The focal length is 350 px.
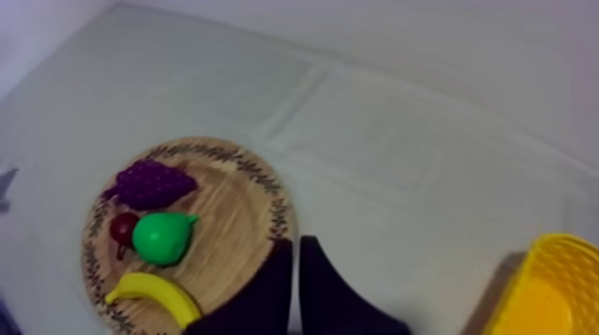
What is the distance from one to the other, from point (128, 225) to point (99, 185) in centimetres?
12.0

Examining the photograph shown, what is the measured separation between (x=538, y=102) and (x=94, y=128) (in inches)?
30.37

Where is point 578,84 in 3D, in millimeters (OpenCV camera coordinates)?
(422, -133, 411)

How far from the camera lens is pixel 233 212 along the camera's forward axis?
0.444m

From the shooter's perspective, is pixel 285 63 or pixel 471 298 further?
pixel 285 63

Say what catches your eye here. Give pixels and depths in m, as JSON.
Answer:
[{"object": "pear", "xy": [161, 237], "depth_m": 0.379}]

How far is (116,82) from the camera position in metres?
0.604

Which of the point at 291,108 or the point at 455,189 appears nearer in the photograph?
the point at 455,189

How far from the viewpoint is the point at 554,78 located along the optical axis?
434mm

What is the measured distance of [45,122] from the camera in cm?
55.4

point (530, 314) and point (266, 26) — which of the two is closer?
point (530, 314)

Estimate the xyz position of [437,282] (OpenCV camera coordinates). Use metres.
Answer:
(0.156, 0.140, 0.388)

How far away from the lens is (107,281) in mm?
381

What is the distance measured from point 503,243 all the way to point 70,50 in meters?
1.004

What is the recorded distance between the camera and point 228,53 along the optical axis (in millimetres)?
631

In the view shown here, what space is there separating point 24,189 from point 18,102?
305mm

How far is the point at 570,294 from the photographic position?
328mm

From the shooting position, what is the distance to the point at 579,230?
415 millimetres
